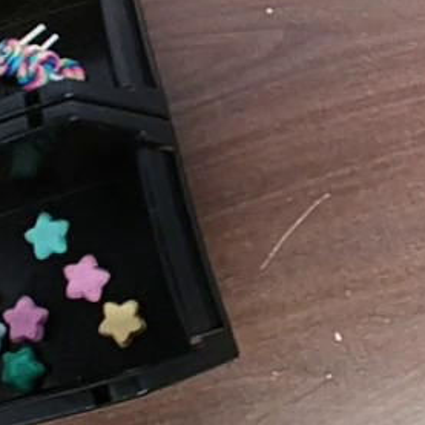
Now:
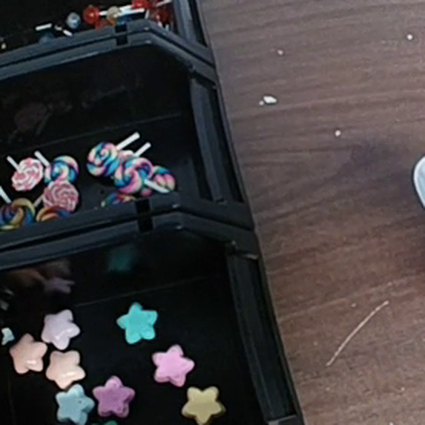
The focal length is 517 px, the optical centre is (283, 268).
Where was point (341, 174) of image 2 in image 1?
[273, 54]
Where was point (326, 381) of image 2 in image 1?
[260, 286]
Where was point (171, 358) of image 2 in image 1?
[83, 270]
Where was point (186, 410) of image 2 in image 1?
[103, 328]
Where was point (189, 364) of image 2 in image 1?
[104, 275]
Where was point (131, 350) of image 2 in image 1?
[42, 266]
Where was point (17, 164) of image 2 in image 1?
out of view
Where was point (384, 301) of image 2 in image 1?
[324, 194]
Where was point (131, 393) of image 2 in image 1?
[44, 314]
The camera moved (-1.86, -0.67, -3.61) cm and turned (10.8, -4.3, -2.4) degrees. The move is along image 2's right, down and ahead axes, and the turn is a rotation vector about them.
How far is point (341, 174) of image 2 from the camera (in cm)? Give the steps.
In image 1: (273, 54)
Lens distortion: too large to triangulate
Depth by eye ≈ 34.4 cm
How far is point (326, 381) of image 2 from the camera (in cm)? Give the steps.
In image 1: (260, 286)
Lens distortion: small
Without the rotation = (260, 286) rotated by (-10.8, 4.3, 2.4) degrees = (296, 385)
Disparity in x = 296 - 326 = -30 px
Pixels from centre = 296 - 283 = 13 px
Depth = (focal length × move right - pixels from centre × move ahead) / disparity = (517 × (-1.86) - 13 × (-3.61)) / (-30) = (-961.62 - (-46.93)) / (-30) = -914.69 / (-30) = 30.5 cm
